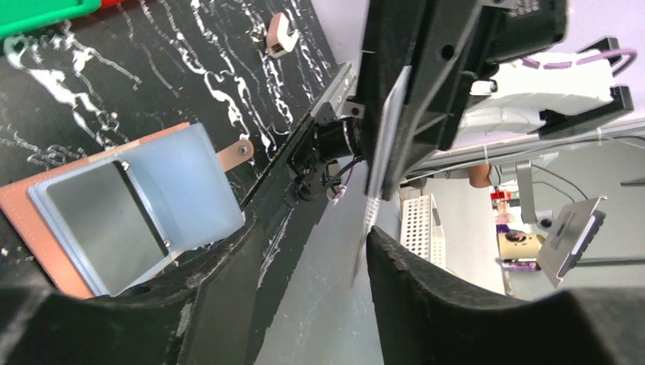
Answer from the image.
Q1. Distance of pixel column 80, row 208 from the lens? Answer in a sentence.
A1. From the viewpoint of this photo, pixel column 80, row 208 is 21.8 centimeters away.

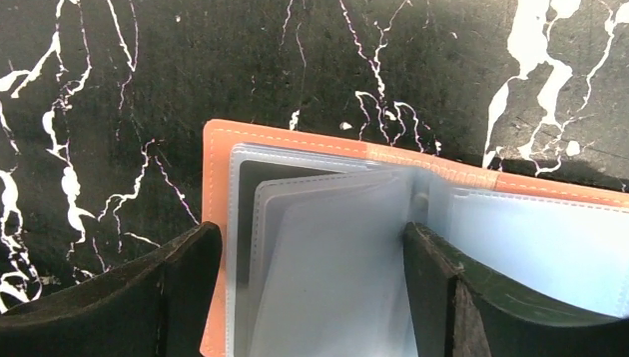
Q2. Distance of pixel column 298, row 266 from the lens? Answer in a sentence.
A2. From the viewpoint of this photo, pixel column 298, row 266 is 14.5 centimeters away.

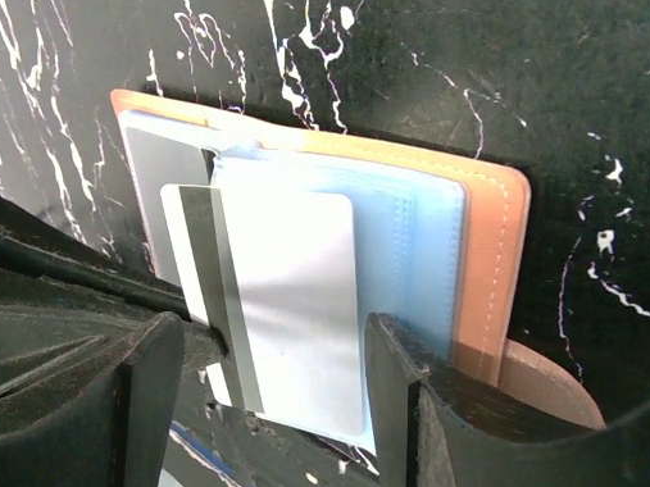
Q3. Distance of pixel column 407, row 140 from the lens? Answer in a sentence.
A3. From the viewpoint of this photo, pixel column 407, row 140 is 12.9 centimeters away.

